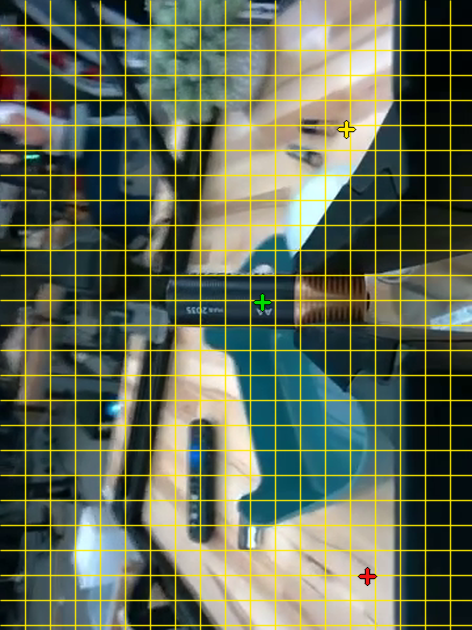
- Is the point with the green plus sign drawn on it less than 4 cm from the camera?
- No.
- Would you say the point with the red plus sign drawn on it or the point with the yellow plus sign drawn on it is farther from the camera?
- It would be the point with the yellow plus sign drawn on it.
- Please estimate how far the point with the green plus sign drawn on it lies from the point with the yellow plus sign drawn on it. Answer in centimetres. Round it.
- Close to 37 cm.
